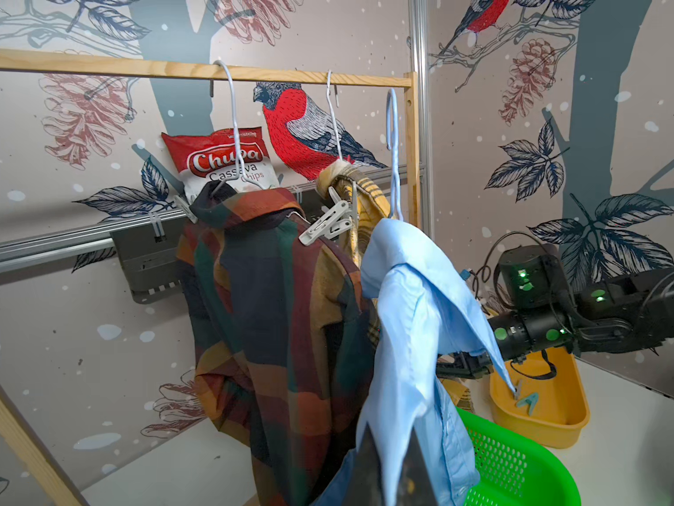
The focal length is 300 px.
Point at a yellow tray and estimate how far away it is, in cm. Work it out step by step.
Location: (564, 410)
Edges: (493, 415), (583, 390)
Apparent size = √((583 - 493)² + (415 - 390)²) = 93 px
Actual size ≈ 18.3 cm
Distance from the camera = focal length · actual size / apparent size = 300 · 18.3 / 93 = 59.0 cm
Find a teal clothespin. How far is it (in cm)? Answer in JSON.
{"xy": [532, 397], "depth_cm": 62.0}
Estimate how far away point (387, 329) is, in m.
0.097
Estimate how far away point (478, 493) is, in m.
0.473
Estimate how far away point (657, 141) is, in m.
0.566
